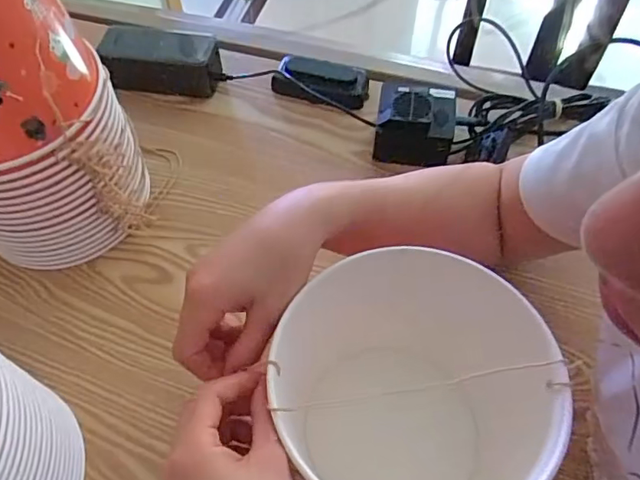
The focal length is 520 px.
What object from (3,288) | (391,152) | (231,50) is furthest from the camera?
(231,50)

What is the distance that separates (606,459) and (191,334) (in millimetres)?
295

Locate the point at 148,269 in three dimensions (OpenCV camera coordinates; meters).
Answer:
(-0.160, 0.028, 0.481)

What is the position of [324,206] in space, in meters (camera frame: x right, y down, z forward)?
(0.003, -0.022, 0.335)

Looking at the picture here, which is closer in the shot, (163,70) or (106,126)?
(106,126)

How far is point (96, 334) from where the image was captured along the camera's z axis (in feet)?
1.47

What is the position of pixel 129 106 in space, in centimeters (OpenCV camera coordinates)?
(-21.9, -15.4, 59.5)

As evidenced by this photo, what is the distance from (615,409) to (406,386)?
141 millimetres

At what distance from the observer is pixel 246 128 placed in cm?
57.8

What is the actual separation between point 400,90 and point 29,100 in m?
0.34

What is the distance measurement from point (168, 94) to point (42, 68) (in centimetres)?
26.4

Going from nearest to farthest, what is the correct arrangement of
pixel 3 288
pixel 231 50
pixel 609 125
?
1. pixel 609 125
2. pixel 3 288
3. pixel 231 50

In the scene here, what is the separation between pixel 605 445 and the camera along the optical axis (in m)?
0.36

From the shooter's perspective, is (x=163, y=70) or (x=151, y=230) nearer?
(x=151, y=230)

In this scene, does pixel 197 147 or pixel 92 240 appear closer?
pixel 92 240

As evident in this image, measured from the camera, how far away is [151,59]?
573 millimetres

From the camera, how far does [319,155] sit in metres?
0.56

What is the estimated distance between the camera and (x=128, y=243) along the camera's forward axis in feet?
1.63

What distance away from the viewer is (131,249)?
0.49 m

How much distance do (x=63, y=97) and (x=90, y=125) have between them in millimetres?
28

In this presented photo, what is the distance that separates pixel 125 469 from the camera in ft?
1.26

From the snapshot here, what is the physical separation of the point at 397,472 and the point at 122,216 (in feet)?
1.04

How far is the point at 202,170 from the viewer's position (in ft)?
1.80
